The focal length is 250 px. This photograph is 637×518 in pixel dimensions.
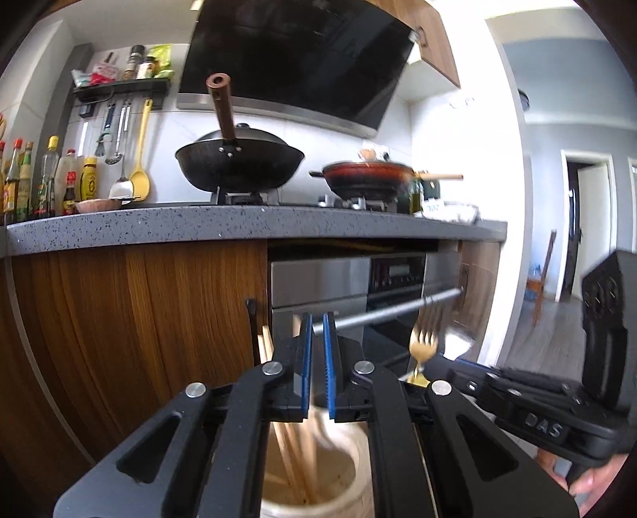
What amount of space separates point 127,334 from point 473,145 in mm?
1370

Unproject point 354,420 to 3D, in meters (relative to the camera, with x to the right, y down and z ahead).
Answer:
(0.012, 0.049, 0.064)

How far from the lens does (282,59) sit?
0.656 meters

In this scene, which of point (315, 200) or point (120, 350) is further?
point (315, 200)

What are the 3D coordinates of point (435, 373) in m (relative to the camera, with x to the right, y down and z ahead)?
(0.077, 0.072, 0.132)

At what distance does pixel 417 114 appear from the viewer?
1.155 meters

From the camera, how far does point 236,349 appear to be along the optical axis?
1.173ft

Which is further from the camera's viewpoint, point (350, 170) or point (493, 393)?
point (350, 170)

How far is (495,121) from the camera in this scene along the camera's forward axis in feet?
2.474

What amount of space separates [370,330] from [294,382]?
1.489ft

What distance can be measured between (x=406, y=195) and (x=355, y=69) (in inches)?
23.75

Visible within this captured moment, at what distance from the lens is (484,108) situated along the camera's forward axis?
0.782 m

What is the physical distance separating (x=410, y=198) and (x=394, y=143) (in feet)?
1.299

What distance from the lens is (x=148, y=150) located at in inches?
25.30

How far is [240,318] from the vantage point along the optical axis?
354mm

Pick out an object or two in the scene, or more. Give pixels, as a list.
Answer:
- cream holder (350, 476)

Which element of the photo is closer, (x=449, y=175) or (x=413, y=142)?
(x=449, y=175)

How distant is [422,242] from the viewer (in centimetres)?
62.6
